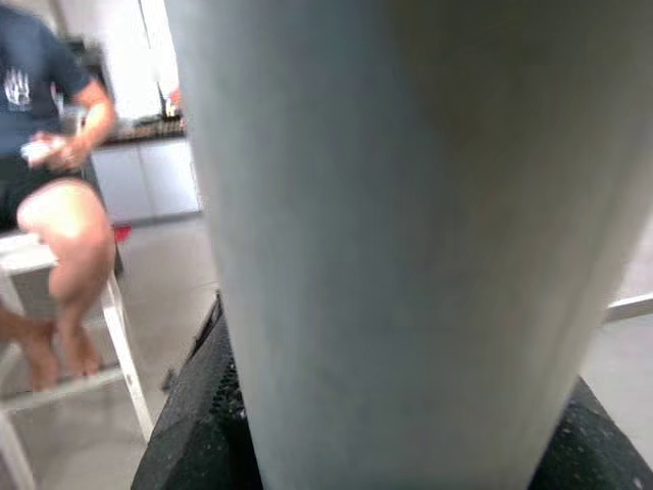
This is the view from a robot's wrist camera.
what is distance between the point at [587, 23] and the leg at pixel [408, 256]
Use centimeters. 2.7 centimeters
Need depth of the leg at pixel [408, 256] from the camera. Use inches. 1.8 inches
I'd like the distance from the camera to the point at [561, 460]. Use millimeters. 64 millimeters
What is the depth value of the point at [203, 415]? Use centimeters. 6.3 centimeters
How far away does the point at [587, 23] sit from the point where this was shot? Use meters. 0.037 meters
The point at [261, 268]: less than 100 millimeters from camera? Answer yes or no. Yes
